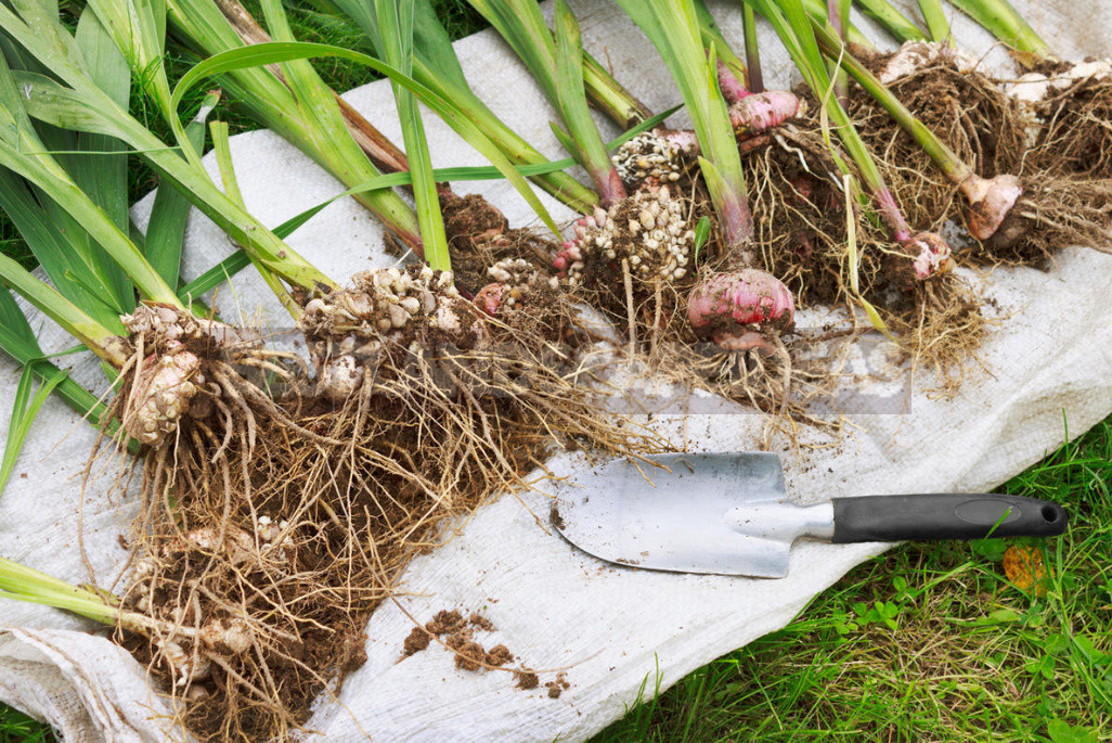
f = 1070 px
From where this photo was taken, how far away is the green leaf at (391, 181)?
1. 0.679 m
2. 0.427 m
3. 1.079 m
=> 1.
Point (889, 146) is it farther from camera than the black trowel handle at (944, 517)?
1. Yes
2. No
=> 1.
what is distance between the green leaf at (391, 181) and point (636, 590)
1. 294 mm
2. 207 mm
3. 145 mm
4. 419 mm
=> 1.
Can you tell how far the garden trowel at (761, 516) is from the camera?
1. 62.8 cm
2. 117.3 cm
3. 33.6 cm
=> 1.
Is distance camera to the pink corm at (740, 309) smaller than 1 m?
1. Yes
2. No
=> 1.
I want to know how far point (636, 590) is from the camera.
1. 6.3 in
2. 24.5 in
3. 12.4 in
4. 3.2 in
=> 2.
